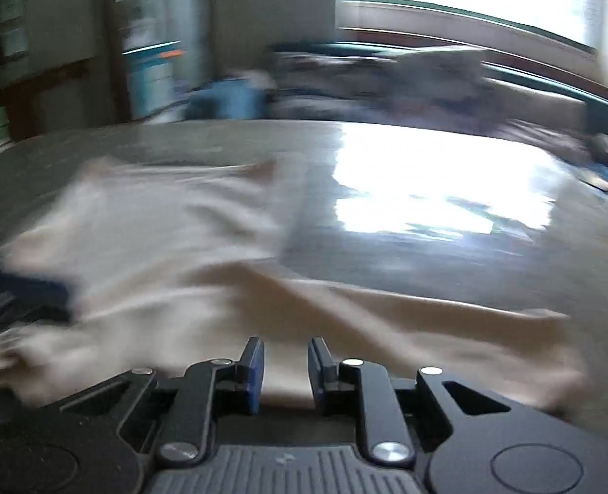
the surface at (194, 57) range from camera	3.703 metres
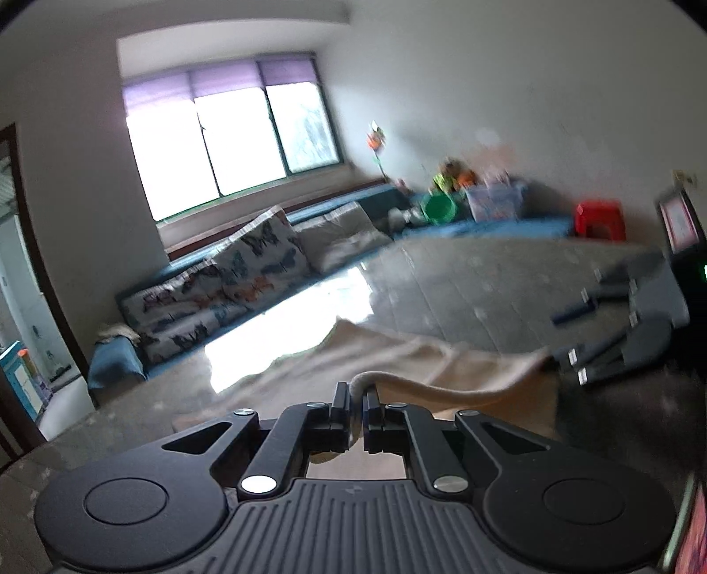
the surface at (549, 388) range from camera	0.237 metres
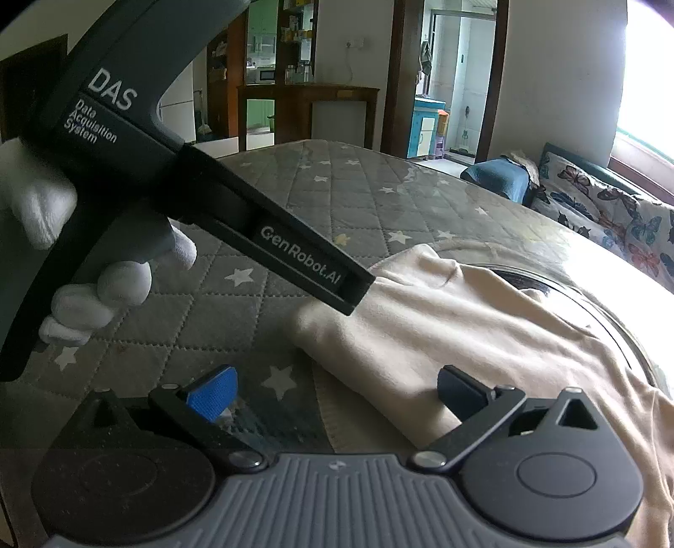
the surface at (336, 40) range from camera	2.004 metres
